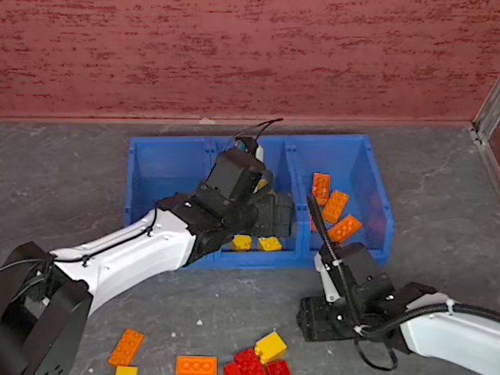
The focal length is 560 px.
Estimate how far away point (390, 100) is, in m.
1.222
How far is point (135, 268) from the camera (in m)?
0.591
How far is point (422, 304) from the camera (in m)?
0.644
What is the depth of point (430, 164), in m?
1.171
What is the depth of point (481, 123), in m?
1.249
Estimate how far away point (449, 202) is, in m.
1.106
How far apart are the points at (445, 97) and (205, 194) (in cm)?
75.1
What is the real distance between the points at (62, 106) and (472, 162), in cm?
90.1
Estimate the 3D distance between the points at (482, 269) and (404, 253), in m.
0.140
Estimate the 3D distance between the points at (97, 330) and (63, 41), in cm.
56.3
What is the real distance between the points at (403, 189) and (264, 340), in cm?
45.1
